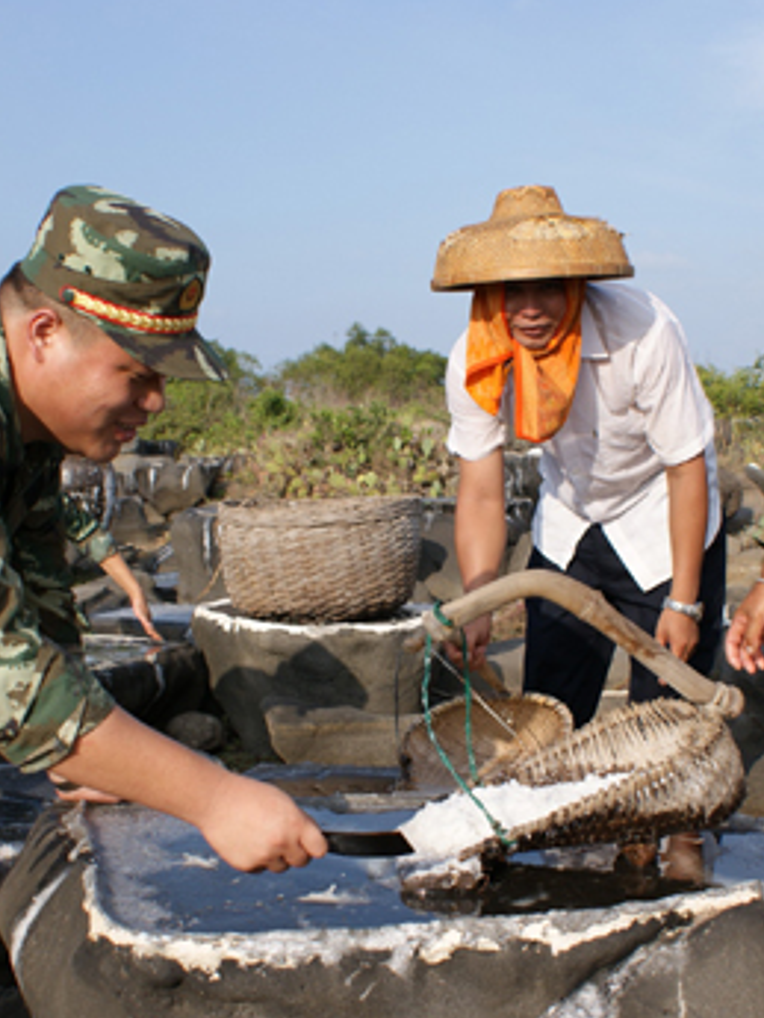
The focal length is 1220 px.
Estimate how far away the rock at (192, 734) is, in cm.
549.6
